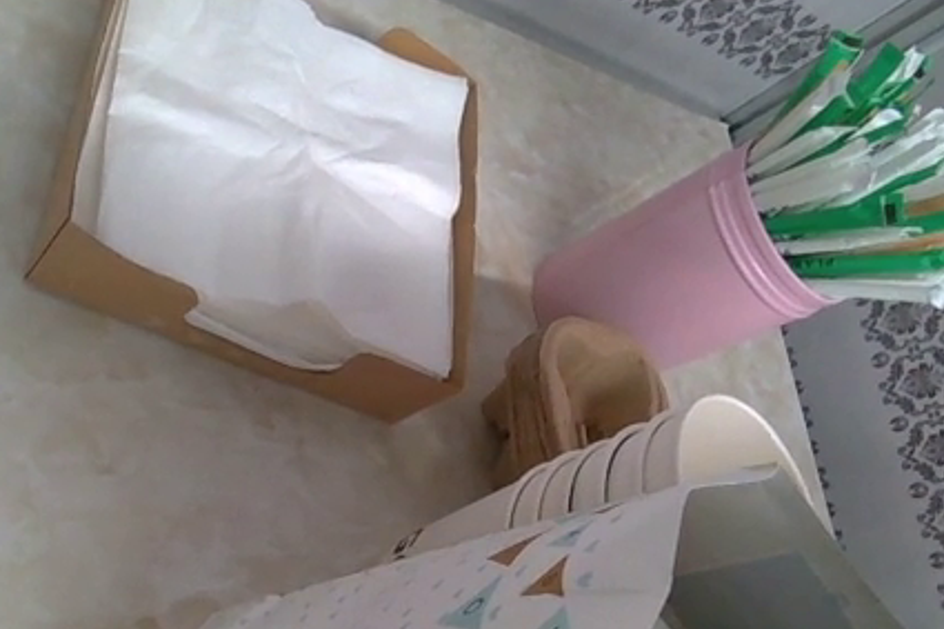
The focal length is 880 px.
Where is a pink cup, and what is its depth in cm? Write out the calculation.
Pixel: (685, 272)
Endpoints: (630, 211), (706, 355)
Size in the image = √((706 - 630)² + (355 - 211)²) = 163 px
Physical size ≈ 9.9 cm
Depth = focal length × physical size / size in the image = 880 × 9.9 / 163 = 53.4 cm
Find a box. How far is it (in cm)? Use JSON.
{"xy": [98, 276], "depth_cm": 36.8}
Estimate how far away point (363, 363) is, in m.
0.421
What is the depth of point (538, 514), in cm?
33.8
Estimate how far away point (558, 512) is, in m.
0.329
